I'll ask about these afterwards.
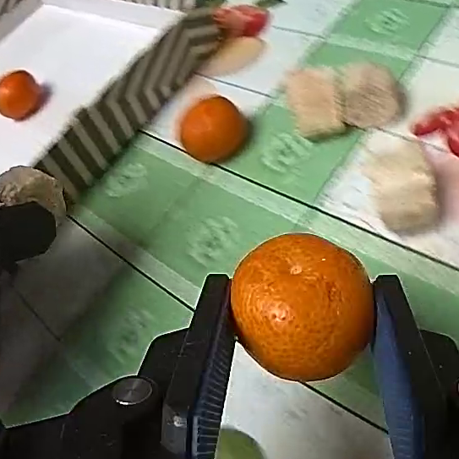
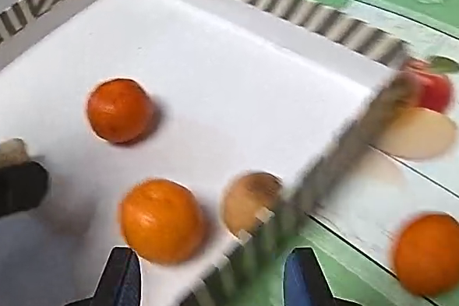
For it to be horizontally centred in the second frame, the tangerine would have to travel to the right.
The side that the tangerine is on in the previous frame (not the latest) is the right.
